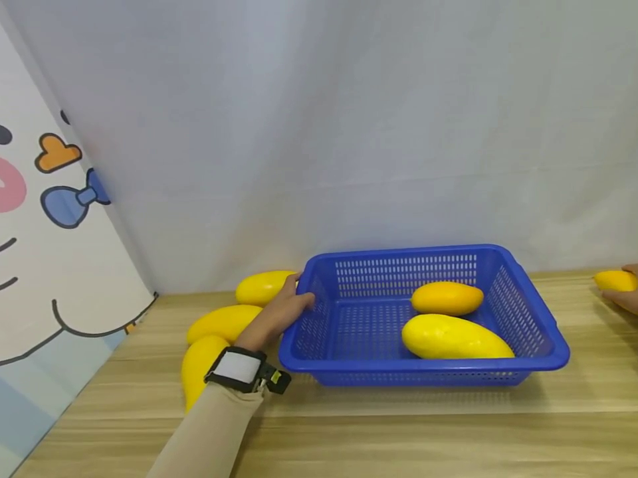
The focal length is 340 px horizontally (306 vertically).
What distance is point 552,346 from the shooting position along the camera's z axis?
0.38 metres

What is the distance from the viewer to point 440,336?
1.519ft

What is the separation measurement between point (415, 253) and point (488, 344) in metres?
0.20

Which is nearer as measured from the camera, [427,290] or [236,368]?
[236,368]

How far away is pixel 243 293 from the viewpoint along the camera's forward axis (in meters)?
0.66

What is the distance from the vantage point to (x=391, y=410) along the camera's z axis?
443 mm

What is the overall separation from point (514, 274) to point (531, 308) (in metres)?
0.07

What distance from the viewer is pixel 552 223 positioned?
1.950 ft

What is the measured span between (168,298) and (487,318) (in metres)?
0.64

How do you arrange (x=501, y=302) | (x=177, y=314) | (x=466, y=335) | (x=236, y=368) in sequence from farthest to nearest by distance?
(x=177, y=314) > (x=501, y=302) > (x=466, y=335) > (x=236, y=368)

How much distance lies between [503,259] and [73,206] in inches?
28.04

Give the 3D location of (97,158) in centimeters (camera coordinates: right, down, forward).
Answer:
(-39.9, -16.2, 64.8)

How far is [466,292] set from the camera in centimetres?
54.5

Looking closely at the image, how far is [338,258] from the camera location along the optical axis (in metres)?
0.62

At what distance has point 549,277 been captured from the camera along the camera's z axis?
622mm

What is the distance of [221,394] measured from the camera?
1.305ft

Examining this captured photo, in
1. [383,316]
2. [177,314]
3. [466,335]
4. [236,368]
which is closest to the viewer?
[236,368]

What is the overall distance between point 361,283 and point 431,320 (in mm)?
179

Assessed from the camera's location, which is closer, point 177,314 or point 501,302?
point 501,302

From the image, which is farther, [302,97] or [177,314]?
[177,314]

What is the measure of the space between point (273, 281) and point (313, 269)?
11.7 centimetres

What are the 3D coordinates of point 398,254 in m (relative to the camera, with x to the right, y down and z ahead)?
(0.142, 0.031, 0.595)

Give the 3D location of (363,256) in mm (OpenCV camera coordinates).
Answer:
(82, 35, 619)
